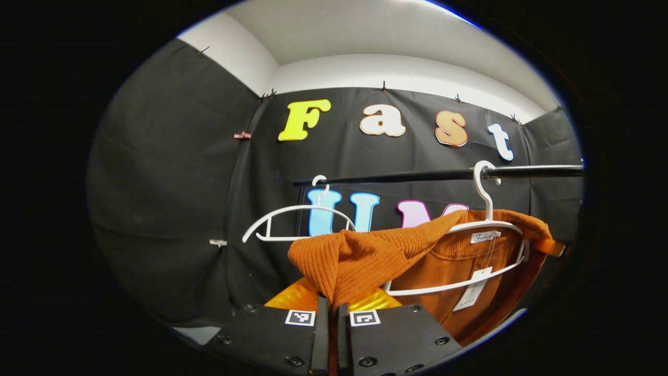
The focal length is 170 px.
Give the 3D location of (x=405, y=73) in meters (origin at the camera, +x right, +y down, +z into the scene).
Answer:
(0.795, -1.462, 1.290)

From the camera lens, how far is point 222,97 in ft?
2.473

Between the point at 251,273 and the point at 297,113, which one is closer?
the point at 251,273

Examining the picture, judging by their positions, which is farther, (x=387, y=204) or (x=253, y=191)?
(x=253, y=191)

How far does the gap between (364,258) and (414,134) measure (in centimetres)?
82.4

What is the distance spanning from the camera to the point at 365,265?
0.108 meters

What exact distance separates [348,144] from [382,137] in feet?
0.572

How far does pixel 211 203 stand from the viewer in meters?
0.758

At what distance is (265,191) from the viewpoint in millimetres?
857

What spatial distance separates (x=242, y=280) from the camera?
2.460 feet

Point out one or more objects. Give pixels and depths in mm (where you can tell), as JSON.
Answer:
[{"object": "paper tag", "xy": [472, 292]}, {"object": "orange sweater", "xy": [365, 258], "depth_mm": 112}, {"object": "black rail", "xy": [427, 175], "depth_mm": 231}]

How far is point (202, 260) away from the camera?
24.84 inches

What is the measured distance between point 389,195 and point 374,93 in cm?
73.1

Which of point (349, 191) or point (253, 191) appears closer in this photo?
point (349, 191)

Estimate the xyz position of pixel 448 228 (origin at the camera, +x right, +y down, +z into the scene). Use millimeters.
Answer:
(128, 49, 150)

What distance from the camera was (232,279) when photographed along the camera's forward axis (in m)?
0.752

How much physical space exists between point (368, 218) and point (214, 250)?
0.889 meters

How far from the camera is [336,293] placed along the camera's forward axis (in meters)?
0.091
